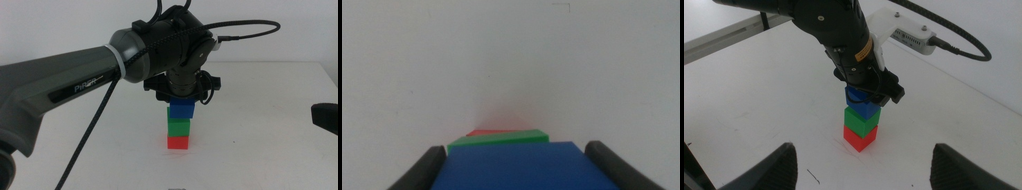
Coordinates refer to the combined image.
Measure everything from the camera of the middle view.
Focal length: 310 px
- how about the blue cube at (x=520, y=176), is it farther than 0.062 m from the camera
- yes
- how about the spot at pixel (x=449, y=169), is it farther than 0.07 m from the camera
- yes
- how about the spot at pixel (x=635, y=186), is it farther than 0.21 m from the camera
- no
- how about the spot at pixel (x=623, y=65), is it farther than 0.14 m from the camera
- yes
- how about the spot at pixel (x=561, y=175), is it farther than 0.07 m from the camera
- yes
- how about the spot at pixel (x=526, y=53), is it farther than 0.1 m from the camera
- yes
